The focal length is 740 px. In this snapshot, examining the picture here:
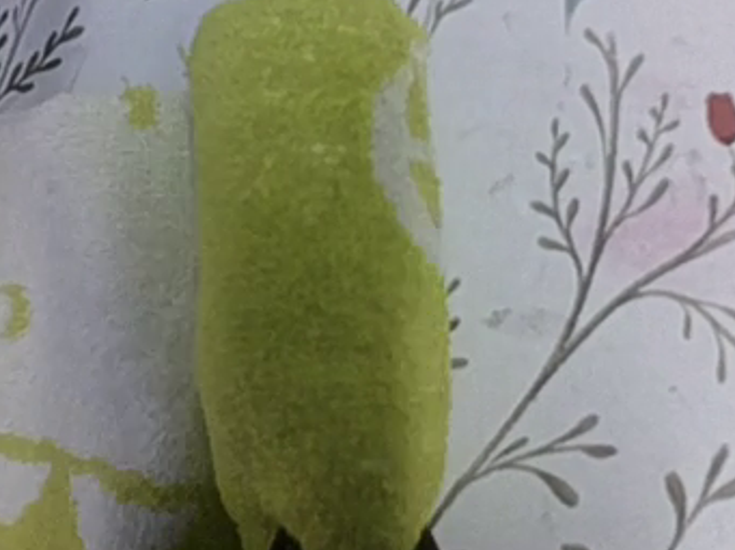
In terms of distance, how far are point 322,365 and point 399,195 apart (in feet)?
0.075

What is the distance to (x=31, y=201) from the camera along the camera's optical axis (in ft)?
0.401

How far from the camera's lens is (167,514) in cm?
10.8

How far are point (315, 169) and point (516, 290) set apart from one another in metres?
0.040

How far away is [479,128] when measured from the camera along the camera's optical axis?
11.4cm

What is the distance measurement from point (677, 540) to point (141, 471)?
8.1 centimetres

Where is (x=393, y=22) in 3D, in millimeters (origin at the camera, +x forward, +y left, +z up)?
(91, -3, 32)

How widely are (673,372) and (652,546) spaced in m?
0.026

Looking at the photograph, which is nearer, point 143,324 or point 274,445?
point 274,445

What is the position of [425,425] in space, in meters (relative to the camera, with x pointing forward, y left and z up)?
(0.086, -0.007, -0.018)

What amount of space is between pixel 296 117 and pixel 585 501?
0.068 m

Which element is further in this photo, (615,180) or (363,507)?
(615,180)

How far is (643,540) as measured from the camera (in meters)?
0.098

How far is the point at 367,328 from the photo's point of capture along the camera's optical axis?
85 millimetres

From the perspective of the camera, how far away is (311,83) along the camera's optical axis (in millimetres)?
86

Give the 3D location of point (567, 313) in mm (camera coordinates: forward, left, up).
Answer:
(106, -29, -6)

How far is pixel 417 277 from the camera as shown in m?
0.089

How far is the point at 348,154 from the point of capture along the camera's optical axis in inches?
3.41

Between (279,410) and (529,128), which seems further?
(529,128)

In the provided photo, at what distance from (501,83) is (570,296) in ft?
0.117

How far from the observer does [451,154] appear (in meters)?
0.115
